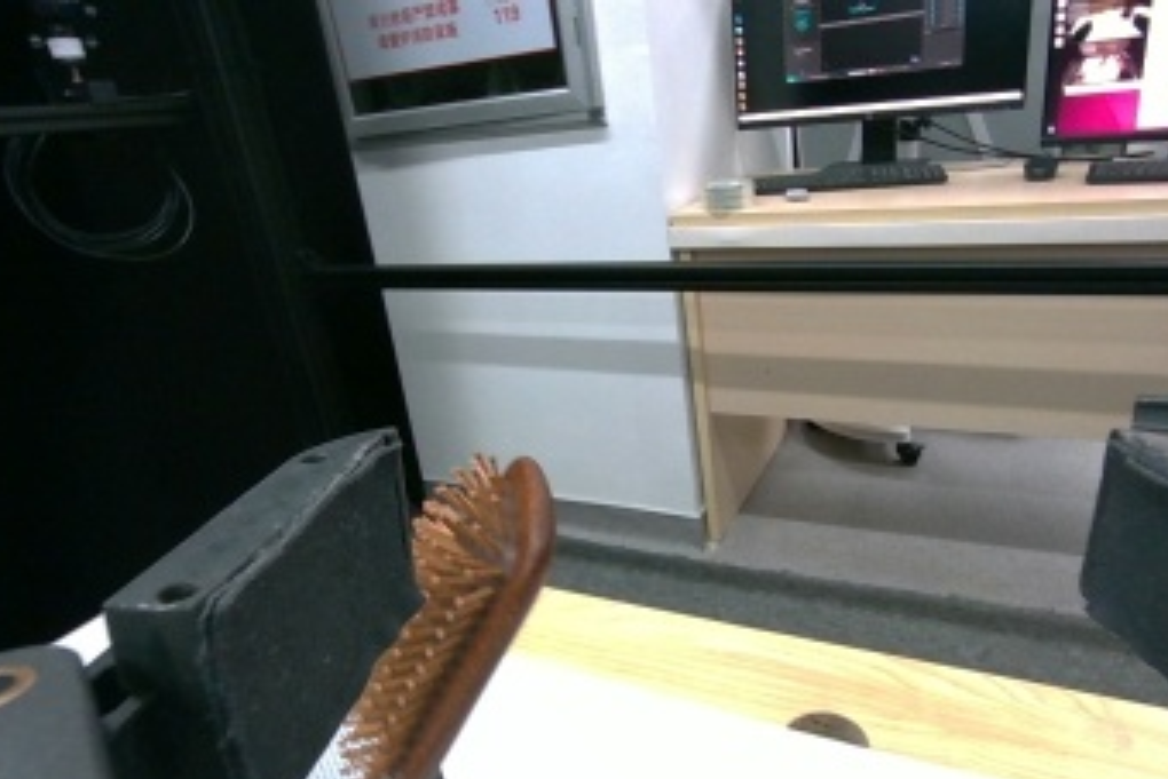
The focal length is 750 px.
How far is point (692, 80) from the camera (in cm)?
146.0
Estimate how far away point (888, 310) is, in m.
1.355
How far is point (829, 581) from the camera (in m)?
1.548
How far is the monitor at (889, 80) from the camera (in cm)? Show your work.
Physical size ≈ 58.4 cm
Opposite edges: (736, 80), (1025, 80)
Size in pixels = 1025 - 736 = 289 px
Depth = focal length · physical size / size in pixels = 750 · 58.4 / 289 = 151.6 cm
